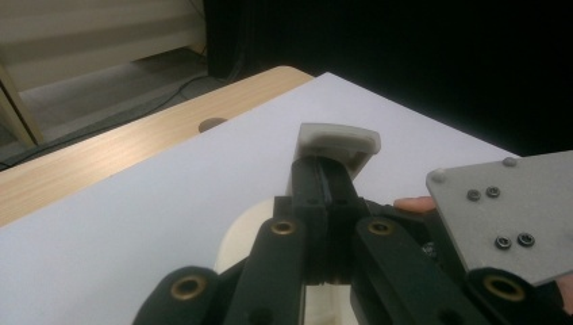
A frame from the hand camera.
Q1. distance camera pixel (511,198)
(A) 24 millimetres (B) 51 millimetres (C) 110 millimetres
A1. C

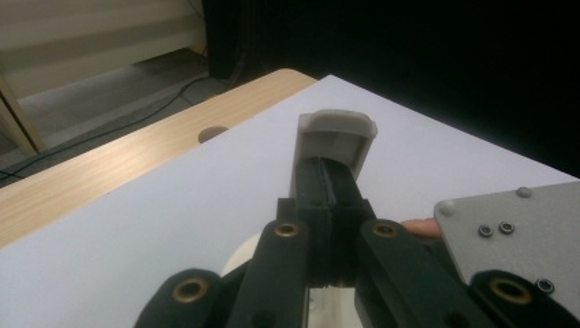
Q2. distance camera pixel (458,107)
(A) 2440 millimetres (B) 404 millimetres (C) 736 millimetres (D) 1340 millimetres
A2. C

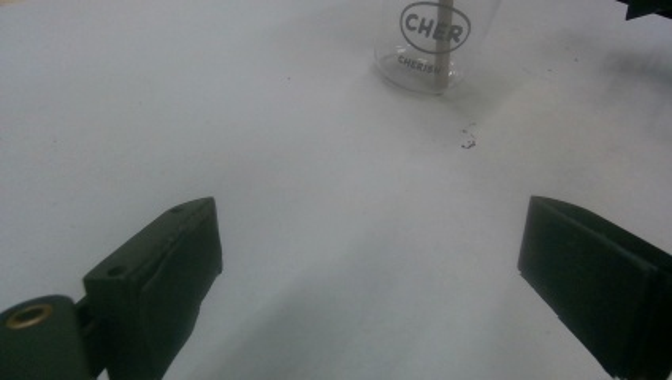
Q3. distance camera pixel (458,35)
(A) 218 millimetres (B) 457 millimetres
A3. A

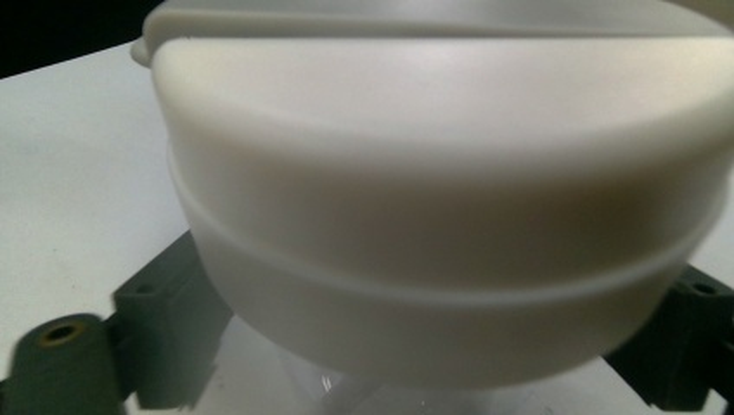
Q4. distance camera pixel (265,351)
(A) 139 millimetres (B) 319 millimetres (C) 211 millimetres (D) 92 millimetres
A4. A

